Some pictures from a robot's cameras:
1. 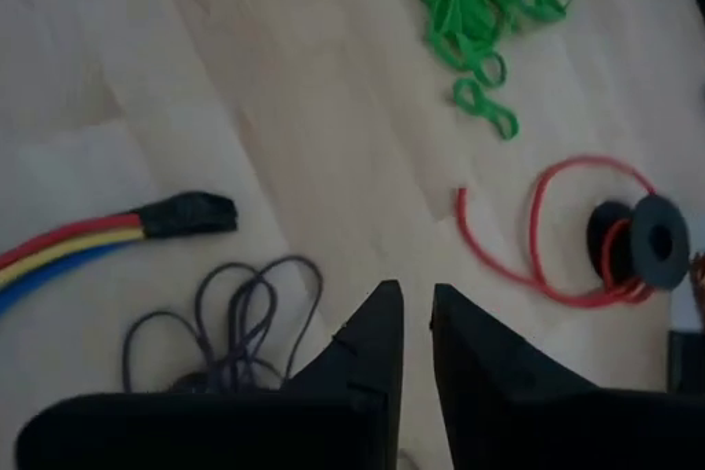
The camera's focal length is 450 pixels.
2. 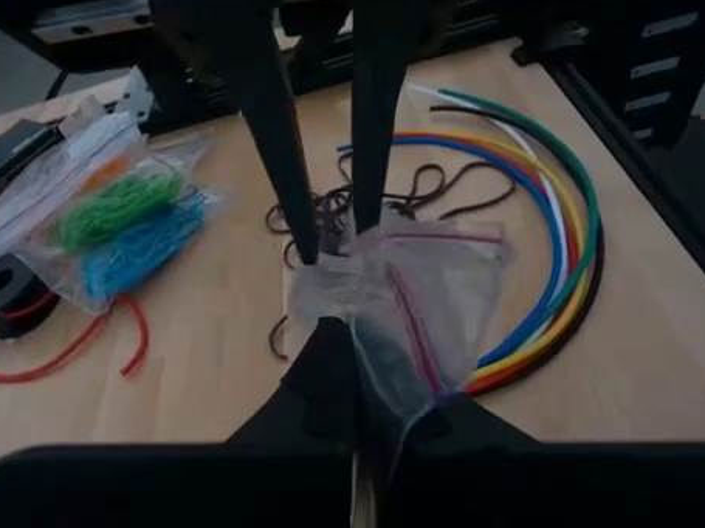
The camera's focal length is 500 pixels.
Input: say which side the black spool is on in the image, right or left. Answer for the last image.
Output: left
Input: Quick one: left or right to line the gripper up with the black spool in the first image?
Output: right
